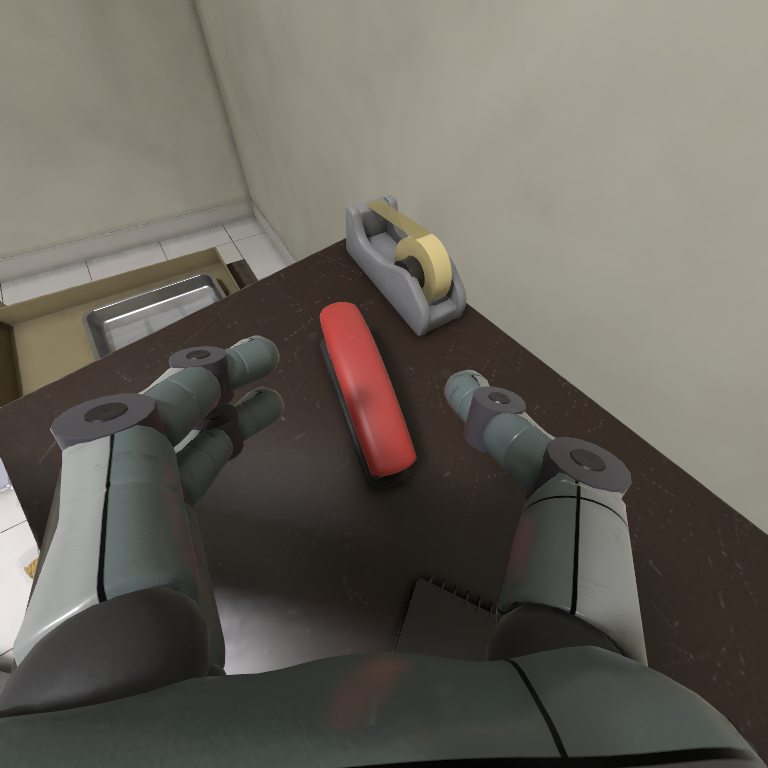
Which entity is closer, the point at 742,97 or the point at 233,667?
the point at 233,667

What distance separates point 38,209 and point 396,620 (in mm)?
1803

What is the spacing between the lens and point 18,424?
22.8cm

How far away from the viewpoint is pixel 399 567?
0.207m

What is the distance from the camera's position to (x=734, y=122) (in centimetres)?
21.3

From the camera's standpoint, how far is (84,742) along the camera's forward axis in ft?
0.077

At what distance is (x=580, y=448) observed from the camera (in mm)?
84

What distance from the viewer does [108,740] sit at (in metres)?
0.024

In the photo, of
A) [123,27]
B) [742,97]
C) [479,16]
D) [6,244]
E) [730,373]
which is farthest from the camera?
[6,244]

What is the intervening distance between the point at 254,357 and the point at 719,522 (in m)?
0.369

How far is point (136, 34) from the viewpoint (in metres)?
0.949

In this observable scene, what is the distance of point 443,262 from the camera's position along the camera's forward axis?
0.267 meters

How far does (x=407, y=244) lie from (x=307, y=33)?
624 millimetres

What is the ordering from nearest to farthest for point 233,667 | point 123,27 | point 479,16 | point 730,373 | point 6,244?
point 233,667 → point 730,373 → point 479,16 → point 123,27 → point 6,244

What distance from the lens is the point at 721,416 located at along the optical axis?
0.967 feet

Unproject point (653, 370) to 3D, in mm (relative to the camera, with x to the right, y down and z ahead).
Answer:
(296, -15, 327)

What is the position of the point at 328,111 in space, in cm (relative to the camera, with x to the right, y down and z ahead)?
(-11.5, -56.6, 61.8)

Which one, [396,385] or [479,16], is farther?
[479,16]

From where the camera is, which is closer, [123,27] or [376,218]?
[376,218]

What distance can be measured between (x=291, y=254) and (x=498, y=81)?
3.844 ft

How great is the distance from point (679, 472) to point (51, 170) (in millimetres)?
1863

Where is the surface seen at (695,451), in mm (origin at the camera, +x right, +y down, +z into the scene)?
(343, 74, 328)

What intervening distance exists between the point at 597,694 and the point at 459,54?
0.530 meters
